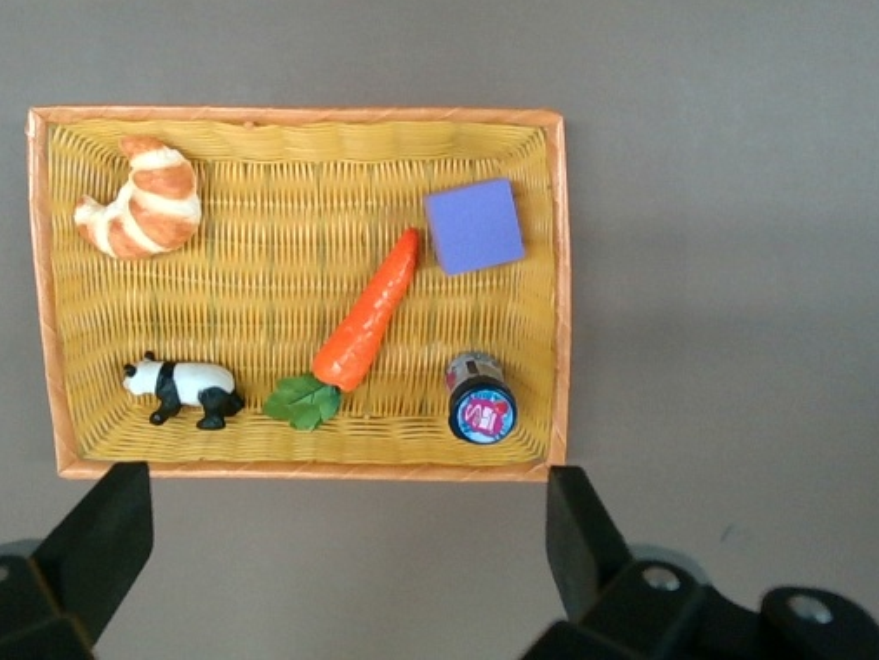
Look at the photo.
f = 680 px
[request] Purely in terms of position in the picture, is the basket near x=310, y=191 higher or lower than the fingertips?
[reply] Higher
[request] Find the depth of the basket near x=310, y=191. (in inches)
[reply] Approximately 21.7in
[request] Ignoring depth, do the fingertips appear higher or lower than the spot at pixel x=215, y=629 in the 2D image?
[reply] Higher
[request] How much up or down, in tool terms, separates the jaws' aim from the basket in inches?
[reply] Up: 3.0in
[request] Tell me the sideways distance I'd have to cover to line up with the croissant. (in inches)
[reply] Left: 6.7in
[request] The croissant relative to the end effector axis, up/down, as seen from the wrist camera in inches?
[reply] Up: 2.3in
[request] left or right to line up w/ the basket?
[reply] Left
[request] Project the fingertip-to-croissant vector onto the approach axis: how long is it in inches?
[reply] Approximately 13.6in
